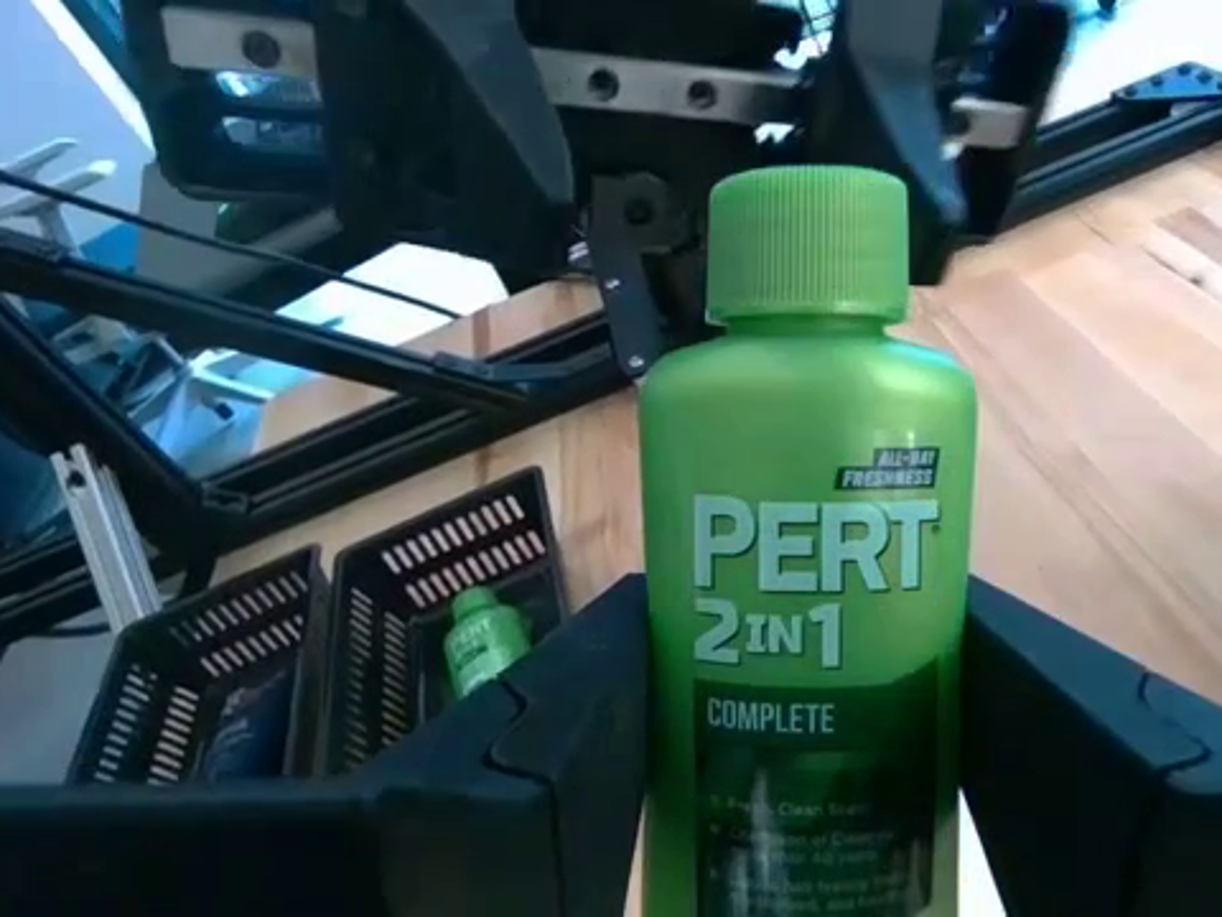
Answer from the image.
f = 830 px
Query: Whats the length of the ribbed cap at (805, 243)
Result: 2.1 centimeters
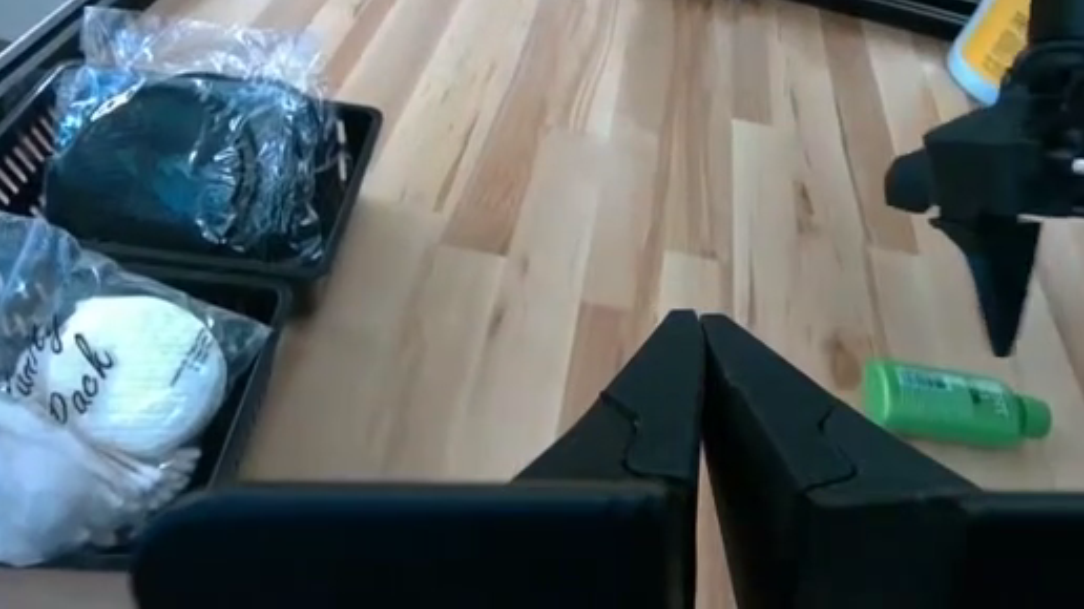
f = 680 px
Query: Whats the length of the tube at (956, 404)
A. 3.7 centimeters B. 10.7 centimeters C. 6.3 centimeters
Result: B
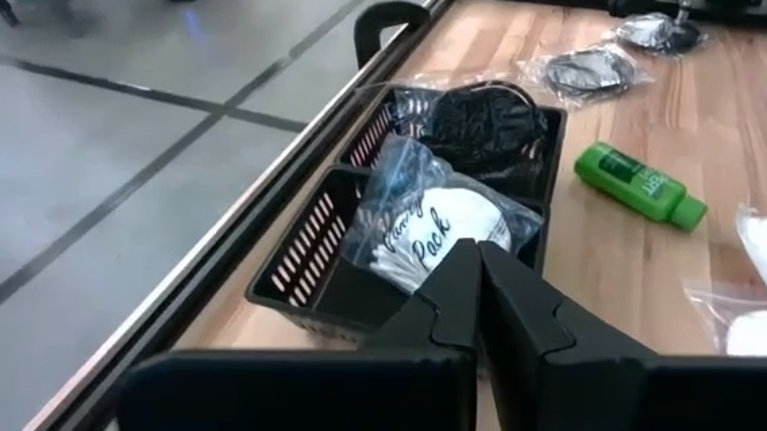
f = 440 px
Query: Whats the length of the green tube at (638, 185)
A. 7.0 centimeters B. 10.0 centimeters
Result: B
